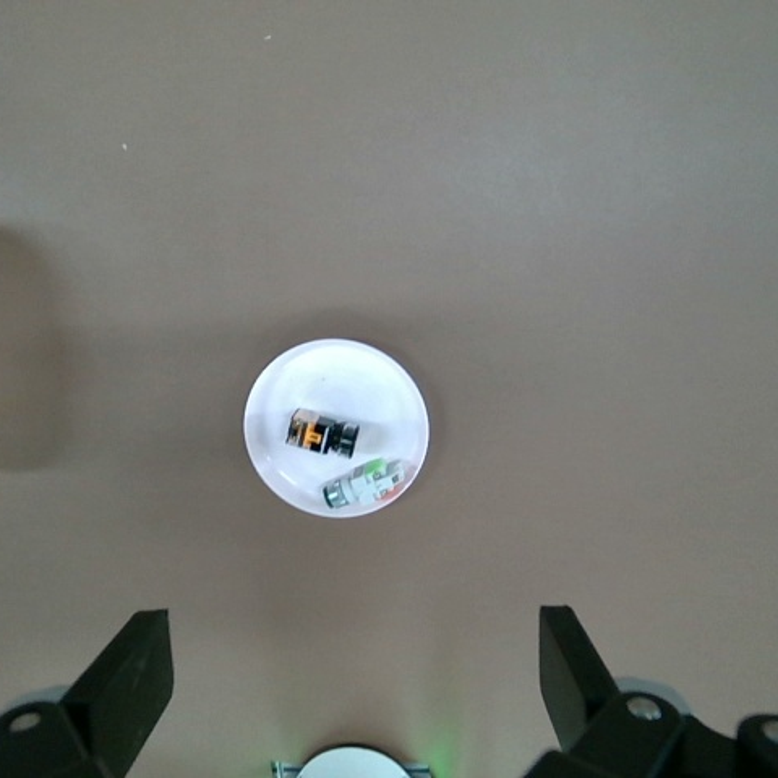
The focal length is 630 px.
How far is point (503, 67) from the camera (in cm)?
55.6
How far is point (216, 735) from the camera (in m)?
0.738
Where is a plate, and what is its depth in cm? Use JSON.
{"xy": [350, 381], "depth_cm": 62.5}
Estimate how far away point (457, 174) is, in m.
0.579
